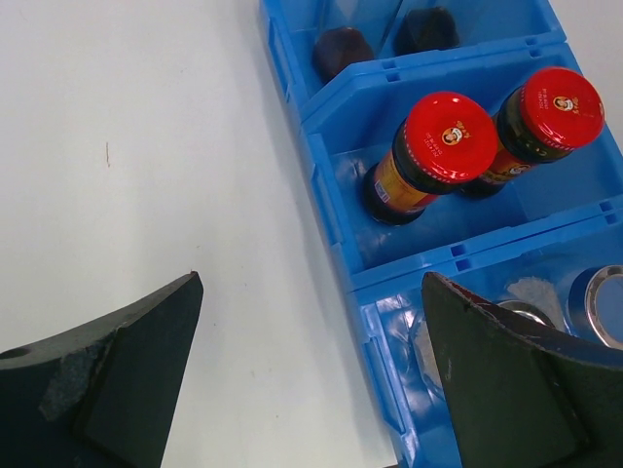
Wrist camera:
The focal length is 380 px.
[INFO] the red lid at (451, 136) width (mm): 65
